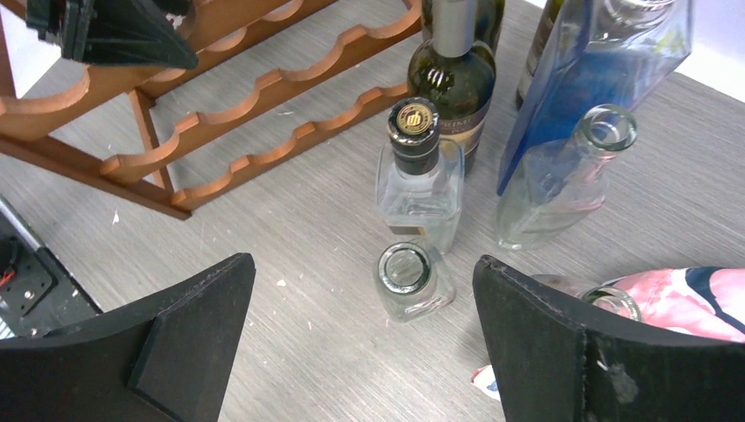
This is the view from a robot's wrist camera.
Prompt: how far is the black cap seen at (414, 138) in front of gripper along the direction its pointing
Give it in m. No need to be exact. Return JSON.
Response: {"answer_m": 0.08}

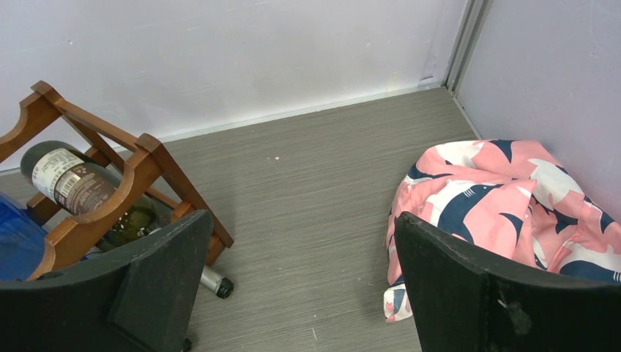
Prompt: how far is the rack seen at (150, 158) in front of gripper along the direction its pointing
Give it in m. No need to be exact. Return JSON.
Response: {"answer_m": 0.15}

